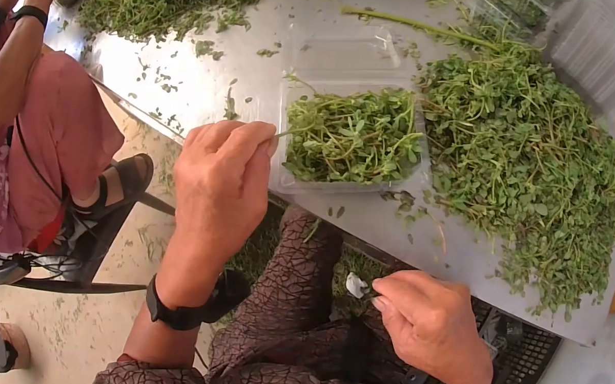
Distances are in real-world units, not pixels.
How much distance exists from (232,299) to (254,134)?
0.544ft

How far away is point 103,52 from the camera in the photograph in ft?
1.20

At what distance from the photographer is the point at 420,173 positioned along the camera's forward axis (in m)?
0.30

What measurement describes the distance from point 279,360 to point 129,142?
109.2 cm

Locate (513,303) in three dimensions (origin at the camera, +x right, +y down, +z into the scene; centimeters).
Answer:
(21.2, 12.3, 26.2)

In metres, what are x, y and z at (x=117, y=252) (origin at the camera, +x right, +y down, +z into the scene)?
(-0.708, 0.248, 1.019)

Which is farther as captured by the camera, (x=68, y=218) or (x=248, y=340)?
(x=68, y=218)

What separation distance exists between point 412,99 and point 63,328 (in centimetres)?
143.8

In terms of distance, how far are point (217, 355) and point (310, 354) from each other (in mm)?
167

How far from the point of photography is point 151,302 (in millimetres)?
242

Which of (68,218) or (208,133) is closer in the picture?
(208,133)

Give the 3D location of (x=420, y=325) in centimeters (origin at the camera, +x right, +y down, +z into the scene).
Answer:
(8.8, 10.7, 22.1)

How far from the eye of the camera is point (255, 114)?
1.058 ft

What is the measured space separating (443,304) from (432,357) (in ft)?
0.16

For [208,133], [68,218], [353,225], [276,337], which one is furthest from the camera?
[68,218]

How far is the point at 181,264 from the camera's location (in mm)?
232

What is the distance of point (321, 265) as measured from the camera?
0.45 m

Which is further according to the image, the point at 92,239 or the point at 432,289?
the point at 92,239

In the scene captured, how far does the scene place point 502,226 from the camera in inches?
10.86

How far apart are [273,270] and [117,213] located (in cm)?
45.6

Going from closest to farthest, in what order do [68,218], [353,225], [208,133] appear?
[208,133] → [353,225] → [68,218]

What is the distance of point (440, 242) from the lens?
280 millimetres

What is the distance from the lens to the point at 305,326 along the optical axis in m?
0.44
